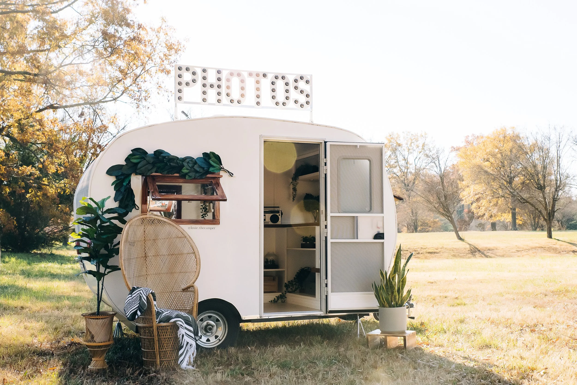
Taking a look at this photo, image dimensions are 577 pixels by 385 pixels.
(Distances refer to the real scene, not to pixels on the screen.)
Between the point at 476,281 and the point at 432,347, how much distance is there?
26.8 ft

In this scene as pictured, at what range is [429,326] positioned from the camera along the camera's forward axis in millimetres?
7496

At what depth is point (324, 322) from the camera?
315 inches

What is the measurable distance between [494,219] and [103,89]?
26187mm

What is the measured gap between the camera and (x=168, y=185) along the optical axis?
5.93 m

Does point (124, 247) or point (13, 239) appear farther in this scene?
point (13, 239)

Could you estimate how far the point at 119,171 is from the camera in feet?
18.7

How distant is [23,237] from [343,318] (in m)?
14.6

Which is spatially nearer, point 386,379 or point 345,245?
point 386,379

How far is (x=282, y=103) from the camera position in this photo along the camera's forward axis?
6.75 meters

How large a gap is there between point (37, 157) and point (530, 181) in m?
22.5

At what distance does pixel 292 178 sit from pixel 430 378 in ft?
13.9

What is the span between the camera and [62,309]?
29.0 feet

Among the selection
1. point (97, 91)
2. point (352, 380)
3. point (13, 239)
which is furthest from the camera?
point (13, 239)

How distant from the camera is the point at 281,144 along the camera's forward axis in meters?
8.25

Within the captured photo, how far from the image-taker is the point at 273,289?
327 inches

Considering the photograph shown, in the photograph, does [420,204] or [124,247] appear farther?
[420,204]

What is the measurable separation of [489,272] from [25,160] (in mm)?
15225

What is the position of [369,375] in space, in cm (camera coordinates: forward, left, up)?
(513, -79, -178)

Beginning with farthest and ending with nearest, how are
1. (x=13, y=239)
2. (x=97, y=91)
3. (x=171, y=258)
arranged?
(x=13, y=239) > (x=97, y=91) > (x=171, y=258)

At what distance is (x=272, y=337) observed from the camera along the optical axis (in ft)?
22.7

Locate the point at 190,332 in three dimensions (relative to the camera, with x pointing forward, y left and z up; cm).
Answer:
(528, 98, -141)

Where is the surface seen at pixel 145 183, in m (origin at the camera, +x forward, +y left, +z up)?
(5.79, 1.57, 0.10)
